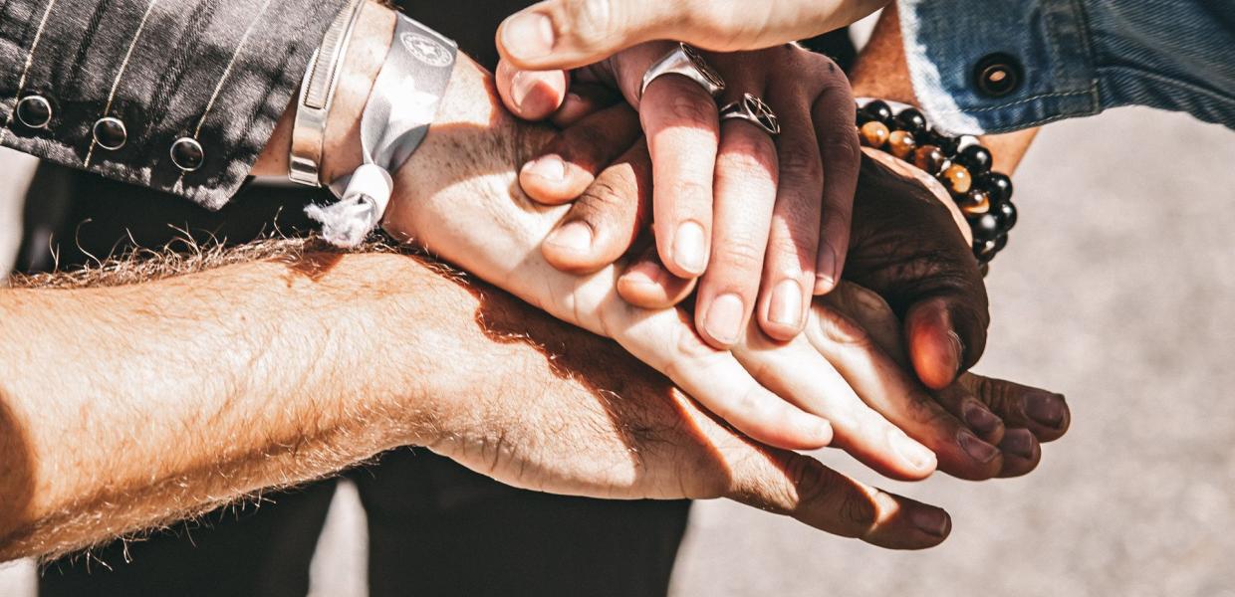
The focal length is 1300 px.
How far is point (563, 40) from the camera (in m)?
0.281
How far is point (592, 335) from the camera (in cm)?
34.9
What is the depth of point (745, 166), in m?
0.335
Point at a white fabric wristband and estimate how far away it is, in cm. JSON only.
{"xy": [389, 129], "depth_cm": 33.4}
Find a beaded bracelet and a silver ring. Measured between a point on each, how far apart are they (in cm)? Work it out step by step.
Beaded bracelet: at (947, 169), depth ≈ 41.2 cm
Silver ring: at (684, 68), depth ≈ 34.3 cm
Difference in the image plane ≈ 8.9 cm
Depth difference = 41.2 − 34.3 = 6.9 cm
Straight-line distance = √(difference in the image plane² + depth difference²) = √(8.9² + 6.9²) = 11.3 cm
